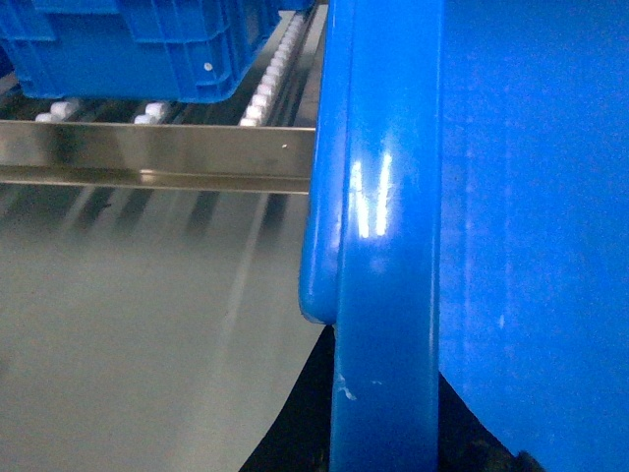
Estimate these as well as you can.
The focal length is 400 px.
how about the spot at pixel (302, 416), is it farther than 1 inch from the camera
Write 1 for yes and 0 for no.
1

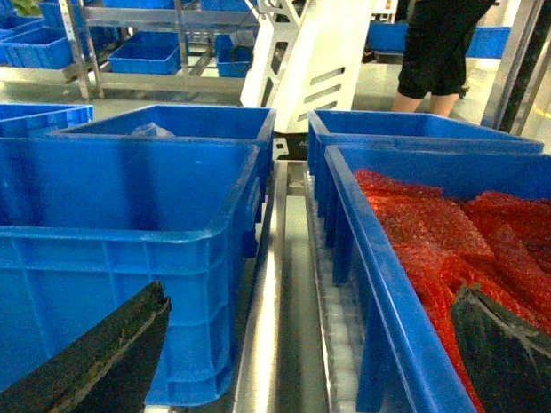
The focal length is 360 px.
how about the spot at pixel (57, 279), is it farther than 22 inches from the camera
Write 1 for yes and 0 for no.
0

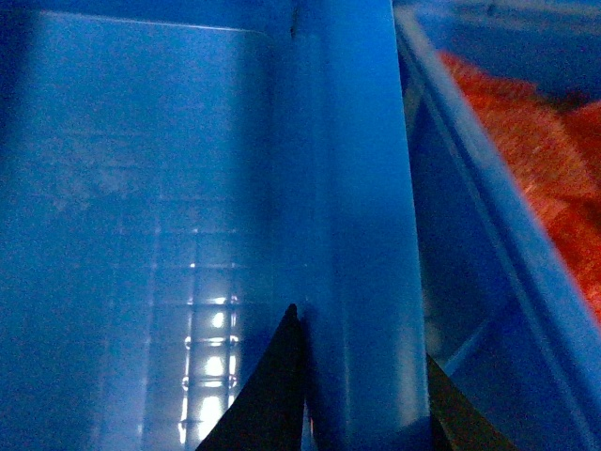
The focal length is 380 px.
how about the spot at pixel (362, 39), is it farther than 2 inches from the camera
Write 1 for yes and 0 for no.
1

